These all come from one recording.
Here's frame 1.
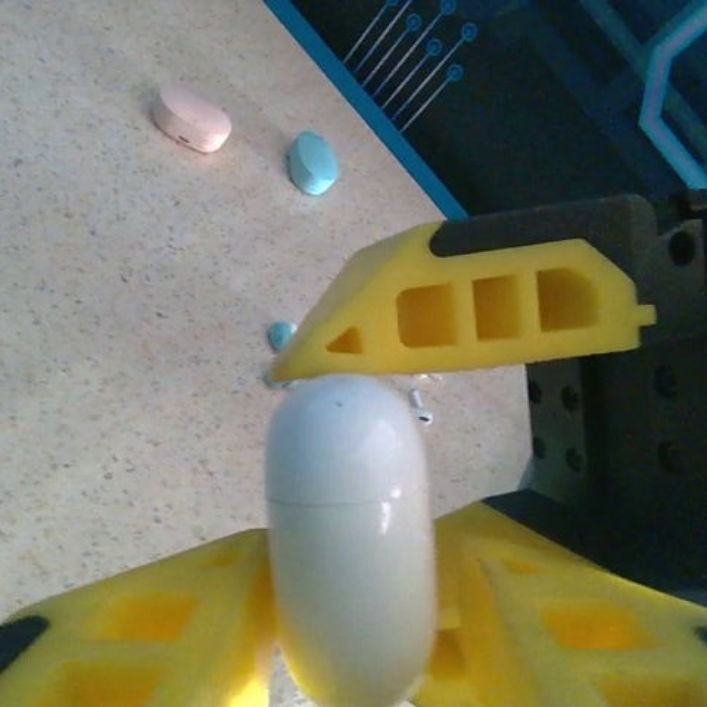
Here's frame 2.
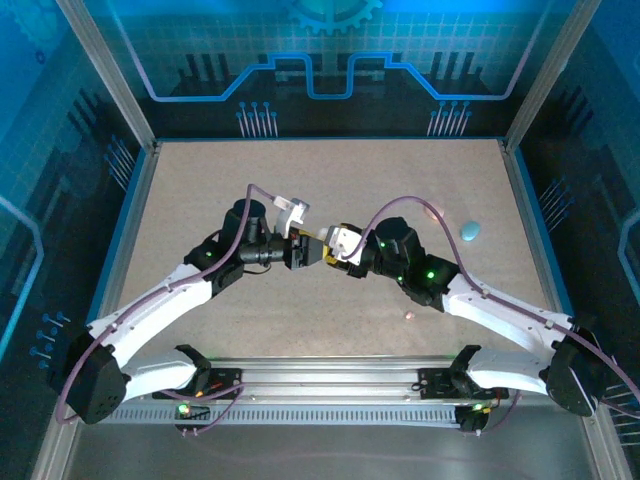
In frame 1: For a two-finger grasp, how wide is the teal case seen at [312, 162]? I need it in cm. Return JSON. {"value_cm": 5.0}
